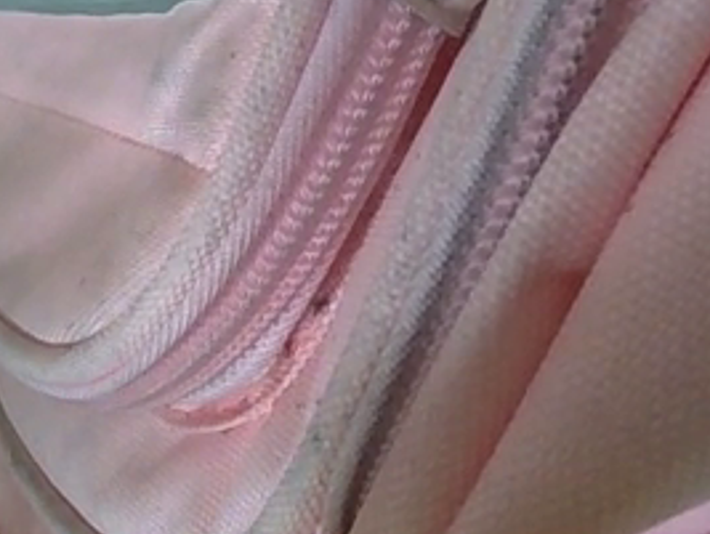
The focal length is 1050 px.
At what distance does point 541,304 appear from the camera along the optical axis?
0.261 ft

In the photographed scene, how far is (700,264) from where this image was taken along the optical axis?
72 millimetres

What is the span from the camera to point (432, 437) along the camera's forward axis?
8.1cm

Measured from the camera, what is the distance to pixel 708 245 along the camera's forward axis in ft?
0.237

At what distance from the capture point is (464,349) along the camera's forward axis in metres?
0.082

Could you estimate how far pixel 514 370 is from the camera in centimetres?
8.0

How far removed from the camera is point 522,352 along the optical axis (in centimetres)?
8.0

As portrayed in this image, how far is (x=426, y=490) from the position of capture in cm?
8.1

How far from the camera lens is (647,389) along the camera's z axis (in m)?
0.074
